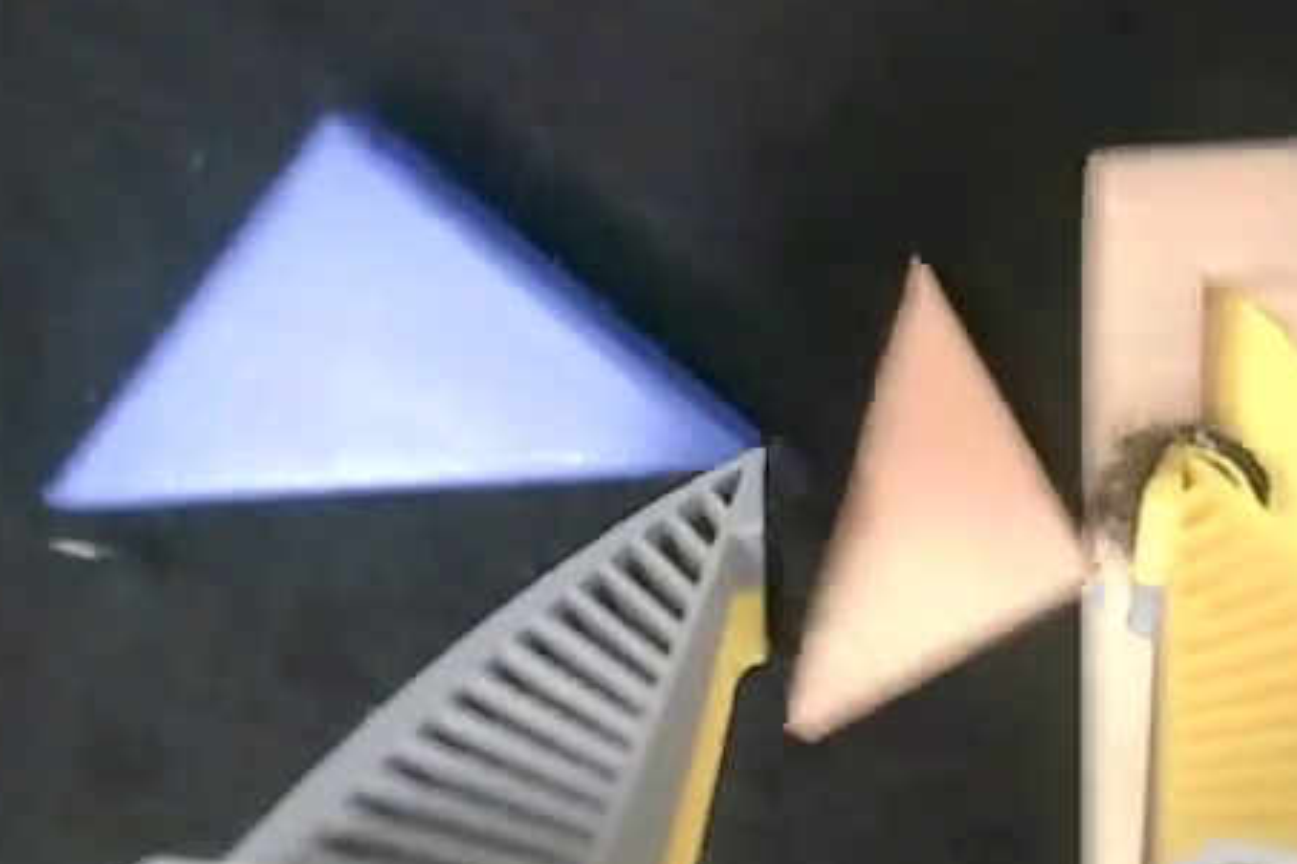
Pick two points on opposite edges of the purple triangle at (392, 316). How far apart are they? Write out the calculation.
Actual size ≈ 3.2 cm
Edge pixels: (383, 136), (402, 488)
Apparent size = sqrt((402 - 383)^2 + (488 - 136)^2) = 353 px
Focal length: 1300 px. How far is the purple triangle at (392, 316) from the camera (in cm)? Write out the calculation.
Depth = focal length * actual size / apparent size = 1300 * 3.2 / 353 = 11.8 cm
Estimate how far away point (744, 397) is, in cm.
12.2
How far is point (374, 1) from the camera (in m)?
0.110
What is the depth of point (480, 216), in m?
0.115
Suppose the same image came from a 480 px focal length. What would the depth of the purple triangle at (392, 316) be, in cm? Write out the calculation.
Depth = focal length * actual size / apparent size = 480 * 3.2 / 353 = 4.4 cm
